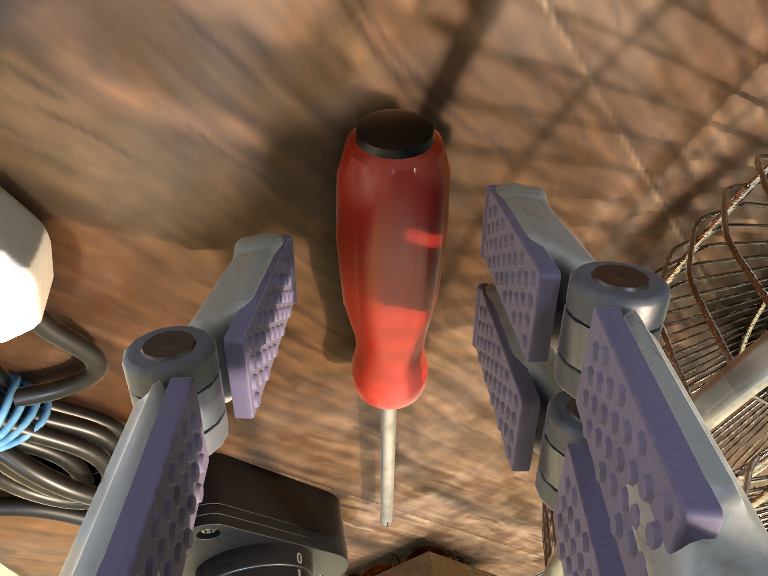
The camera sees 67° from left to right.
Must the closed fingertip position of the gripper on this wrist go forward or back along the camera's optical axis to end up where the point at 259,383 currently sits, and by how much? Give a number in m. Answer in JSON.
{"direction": "back", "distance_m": 0.019}

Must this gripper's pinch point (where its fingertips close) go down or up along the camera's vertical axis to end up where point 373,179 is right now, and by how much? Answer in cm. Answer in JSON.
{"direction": "up", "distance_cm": 2.7}

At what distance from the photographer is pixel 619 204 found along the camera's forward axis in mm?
181

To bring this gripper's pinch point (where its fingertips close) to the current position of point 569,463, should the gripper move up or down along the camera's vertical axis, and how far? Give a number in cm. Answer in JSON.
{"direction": "down", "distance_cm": 2.5}

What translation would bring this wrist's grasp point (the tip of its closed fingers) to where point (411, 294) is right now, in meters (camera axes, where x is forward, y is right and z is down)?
(0.021, 0.007, -0.001)

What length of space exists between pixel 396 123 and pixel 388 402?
9.5cm

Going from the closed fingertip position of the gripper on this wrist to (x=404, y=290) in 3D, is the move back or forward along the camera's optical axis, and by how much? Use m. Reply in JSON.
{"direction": "forward", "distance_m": 0.020}

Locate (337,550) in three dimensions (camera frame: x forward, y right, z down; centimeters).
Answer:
(26.5, -2.1, 12.0)

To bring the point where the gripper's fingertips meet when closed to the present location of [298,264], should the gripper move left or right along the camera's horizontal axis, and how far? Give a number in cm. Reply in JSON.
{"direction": "left", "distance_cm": 2.6}

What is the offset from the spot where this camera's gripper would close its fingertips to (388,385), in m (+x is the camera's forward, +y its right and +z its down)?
(0.053, 0.001, 0.028)

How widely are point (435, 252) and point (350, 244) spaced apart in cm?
2.1

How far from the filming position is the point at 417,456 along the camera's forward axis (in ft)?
0.903

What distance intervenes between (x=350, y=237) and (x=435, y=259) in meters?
0.022

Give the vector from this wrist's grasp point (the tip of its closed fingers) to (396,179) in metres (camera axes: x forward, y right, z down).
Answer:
(-0.004, 0.002, -0.027)

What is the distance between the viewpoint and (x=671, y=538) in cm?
5.4

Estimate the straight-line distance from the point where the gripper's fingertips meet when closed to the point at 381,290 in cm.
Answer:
1.8

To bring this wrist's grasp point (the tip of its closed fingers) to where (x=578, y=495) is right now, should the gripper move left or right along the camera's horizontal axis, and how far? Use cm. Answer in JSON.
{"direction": "right", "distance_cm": 2.9}

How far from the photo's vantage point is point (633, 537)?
0.063 metres

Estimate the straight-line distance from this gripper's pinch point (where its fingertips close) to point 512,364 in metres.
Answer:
0.032

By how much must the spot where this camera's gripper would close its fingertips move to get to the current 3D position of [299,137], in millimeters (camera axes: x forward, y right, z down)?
(12, -21, -40)
